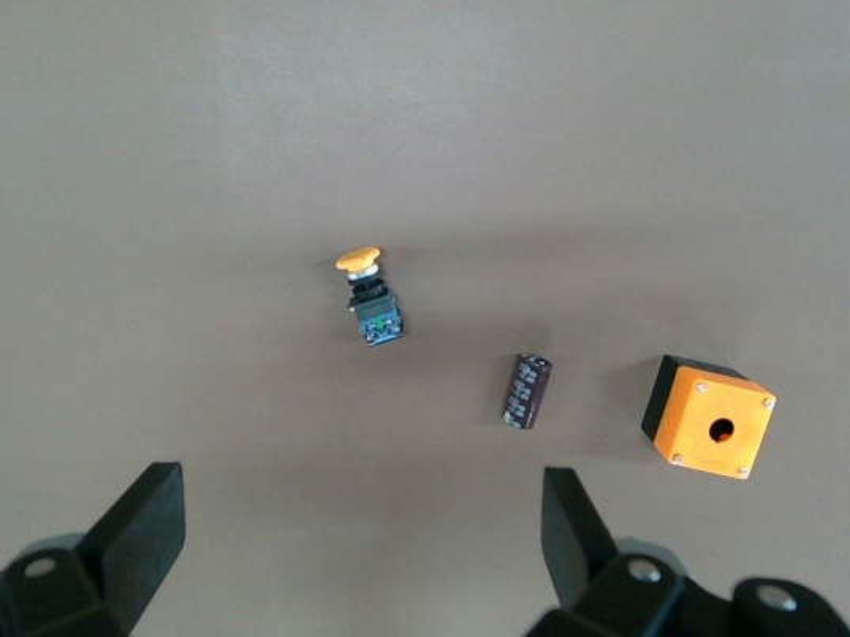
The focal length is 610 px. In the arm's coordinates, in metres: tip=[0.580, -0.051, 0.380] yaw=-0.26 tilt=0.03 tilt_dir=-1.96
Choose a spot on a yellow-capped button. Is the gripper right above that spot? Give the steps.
Yellow-capped button: pixel (358, 260)
Going straight down, the gripper lands at: (394, 262)
Error right in the picture ≈ -0.029 m
Error up in the picture ≈ 0.006 m
Picture right, in the arm's axes = (cos(yaw), sin(yaw)) = (cos(-0.26), sin(-0.26)) = (0.966, -0.257)
Picture up, in the arm's axes = (-sin(yaw), cos(yaw)) = (0.257, 0.966)
Move = error right × picture right + error up × picture up = -0.029 × (0.966, -0.257) + 0.006 × (0.257, 0.966) = (-0.026, 0.013) m
New position = tip + move = (0.580, -0.051) + (-0.026, 0.013) = (0.554, -0.038) m
Distance to move = √((-0.026)² + 0.013²) = 0.029 m
Lined up (within 0.02 m)? 0.029 ≥ 0.02, so no
